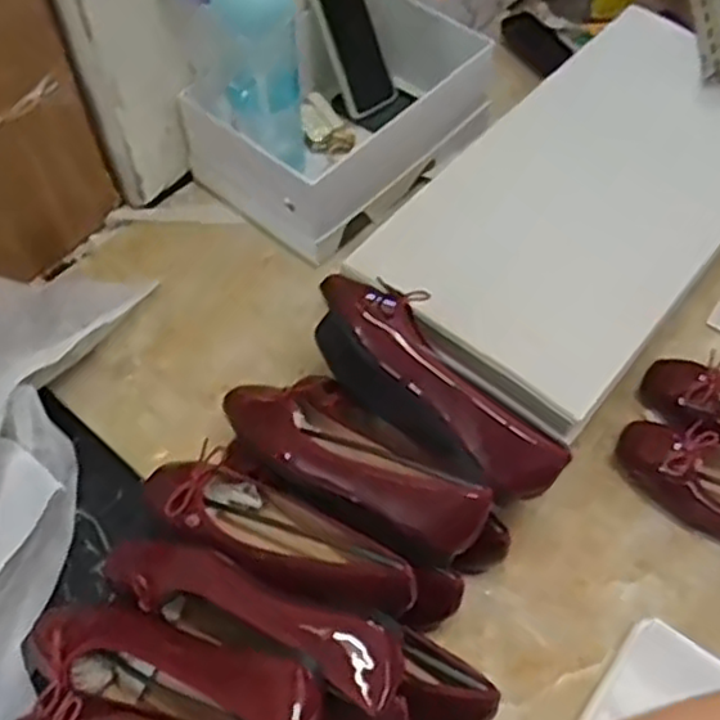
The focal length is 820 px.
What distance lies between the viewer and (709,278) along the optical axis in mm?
855

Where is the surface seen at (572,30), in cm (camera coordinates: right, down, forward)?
(28.4, -44.0, 109.1)

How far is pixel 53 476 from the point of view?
699 millimetres

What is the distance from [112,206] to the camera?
94.8cm

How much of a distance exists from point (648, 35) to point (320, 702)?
0.744m

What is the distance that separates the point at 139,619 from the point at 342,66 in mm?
646

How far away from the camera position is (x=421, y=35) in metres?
0.931

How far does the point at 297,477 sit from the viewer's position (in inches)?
26.64

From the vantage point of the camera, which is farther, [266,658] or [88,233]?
[88,233]

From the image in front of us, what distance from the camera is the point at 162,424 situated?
30.91 inches

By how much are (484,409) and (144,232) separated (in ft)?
1.496

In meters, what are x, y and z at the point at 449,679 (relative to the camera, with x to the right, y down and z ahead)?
(0.066, 0.236, 0.608)

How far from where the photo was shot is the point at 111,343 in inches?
32.48

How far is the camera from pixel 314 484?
0.673 meters

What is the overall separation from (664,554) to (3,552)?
55.4cm

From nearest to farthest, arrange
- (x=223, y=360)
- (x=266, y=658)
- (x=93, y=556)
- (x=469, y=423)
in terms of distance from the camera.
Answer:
(x=266, y=658) < (x=469, y=423) < (x=93, y=556) < (x=223, y=360)

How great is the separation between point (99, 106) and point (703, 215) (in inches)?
28.11

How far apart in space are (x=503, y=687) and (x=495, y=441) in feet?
0.669

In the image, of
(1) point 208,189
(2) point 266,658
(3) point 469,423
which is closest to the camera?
(2) point 266,658

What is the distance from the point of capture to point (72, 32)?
753 millimetres

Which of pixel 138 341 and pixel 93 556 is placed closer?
pixel 93 556

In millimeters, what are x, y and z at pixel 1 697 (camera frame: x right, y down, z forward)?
(-267, 252, 623)

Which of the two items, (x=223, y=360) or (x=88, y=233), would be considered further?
(x=88, y=233)
